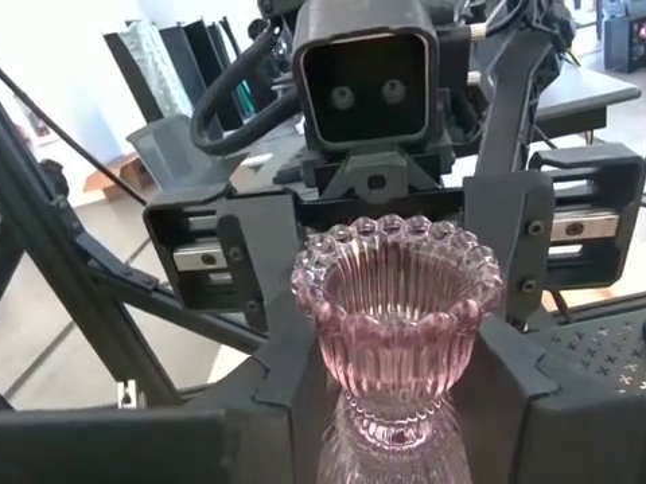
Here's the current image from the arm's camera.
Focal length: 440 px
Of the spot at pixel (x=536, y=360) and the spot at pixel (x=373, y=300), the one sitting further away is the spot at pixel (x=373, y=300).
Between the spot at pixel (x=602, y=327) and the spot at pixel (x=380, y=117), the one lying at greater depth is the spot at pixel (x=602, y=327).
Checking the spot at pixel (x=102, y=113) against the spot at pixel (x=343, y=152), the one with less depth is the spot at pixel (x=343, y=152).
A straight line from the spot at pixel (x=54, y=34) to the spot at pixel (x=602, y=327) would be 5704 millimetres long.
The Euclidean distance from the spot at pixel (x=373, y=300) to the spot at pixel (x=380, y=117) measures 85 millimetres.
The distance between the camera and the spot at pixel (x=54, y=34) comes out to 4617 millimetres.
